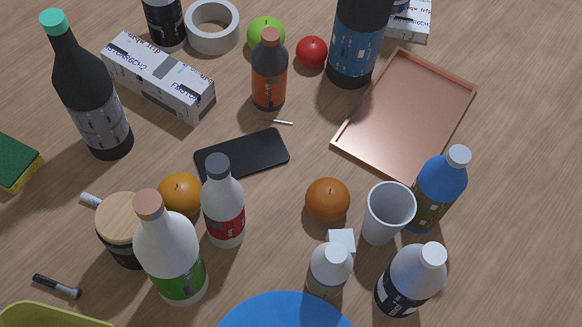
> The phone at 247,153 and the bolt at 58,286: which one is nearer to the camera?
bolt
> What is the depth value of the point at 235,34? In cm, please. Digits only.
99.9
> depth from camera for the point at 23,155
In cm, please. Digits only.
85.6
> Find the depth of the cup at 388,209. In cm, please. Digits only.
84.1
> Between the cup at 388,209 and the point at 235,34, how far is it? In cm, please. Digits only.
43.7
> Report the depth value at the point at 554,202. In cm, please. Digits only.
90.5
